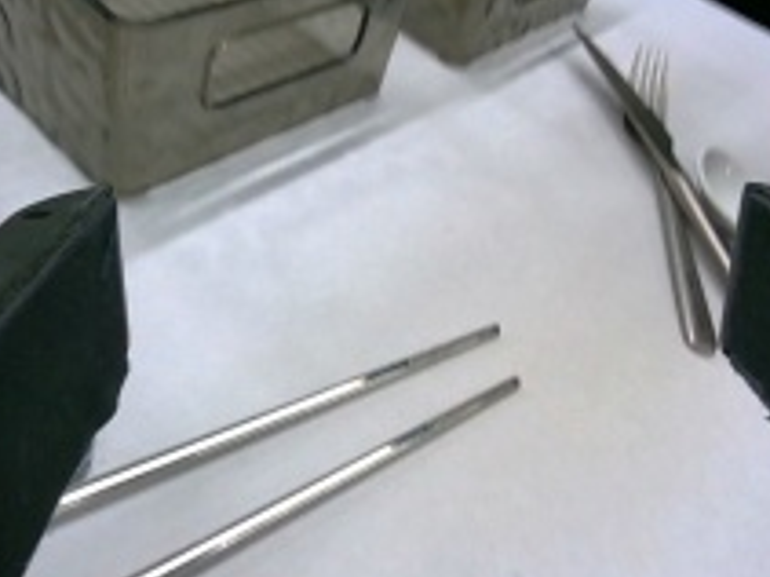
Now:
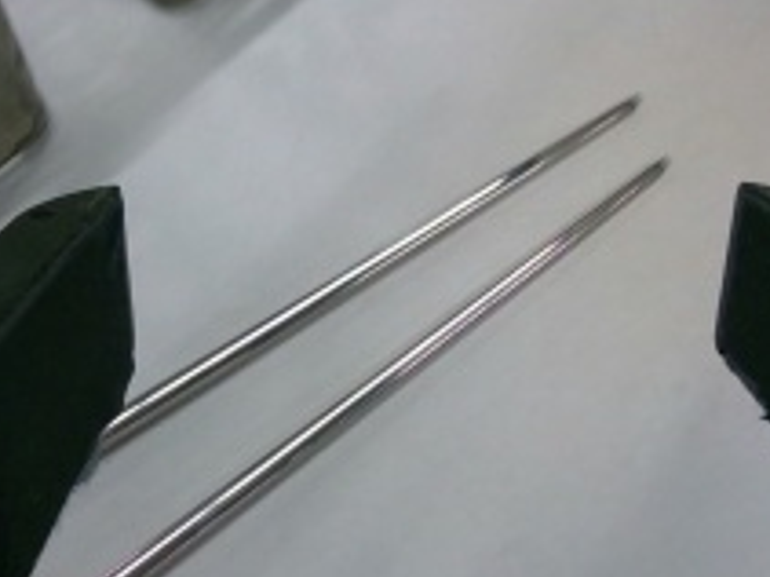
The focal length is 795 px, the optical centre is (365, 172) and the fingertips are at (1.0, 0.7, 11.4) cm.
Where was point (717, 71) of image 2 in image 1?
[567, 314]
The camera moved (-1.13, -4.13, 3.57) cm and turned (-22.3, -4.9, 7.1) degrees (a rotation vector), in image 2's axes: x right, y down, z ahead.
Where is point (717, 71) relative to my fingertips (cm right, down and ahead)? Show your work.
In image 1: (567, 314)
Lens distortion: small
Without the rotation = (567, 314) rotated by (22.3, 4.9, -7.1) degrees = (642, -31)
Disparity in y = -31 - 71 = -102 px
Pixels from centre = -31 - 172 = -203 px
Depth = (focal length × move down - pixels from centre × move ahead) / disparity = (795 × (-4.13) - (-203) × 3.57) / (-102) = (-3283.35 - (-724.71)) / (-102) = -2558.64 / (-102) = 25.1 cm
Right of the camera = (x - centre x) × depth / focal length = (717 - 365) × 25.1 / 795 = 11.1 cm
Down from the camera = (y - centre y) × depth / focal length = (71 - 172) × 25.1 / 795 = -3.2 cm
Offset = (right, down, depth) - fingertips = (11.1, -3.2, 25.1) - (1.0, 0.7, 11.4) = (10.1, -3.9, 13.7) cm
If I closed now, would that point be between the fingertips? no
